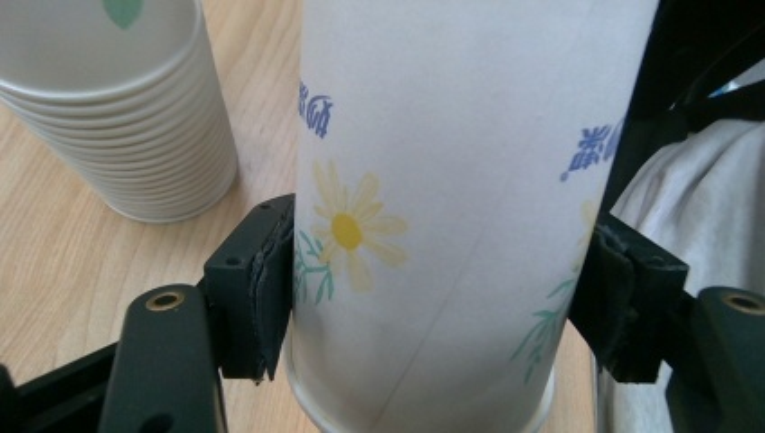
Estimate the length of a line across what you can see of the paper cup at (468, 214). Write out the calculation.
Actual size ≈ 5.5 cm
Edge pixels: (296, 206), (595, 220)
Size in pixels = sqrt((595 - 296)^2 + (220 - 206)^2) = 299 px
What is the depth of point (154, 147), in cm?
14.8
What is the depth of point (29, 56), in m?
0.105
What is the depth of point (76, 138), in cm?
13.3
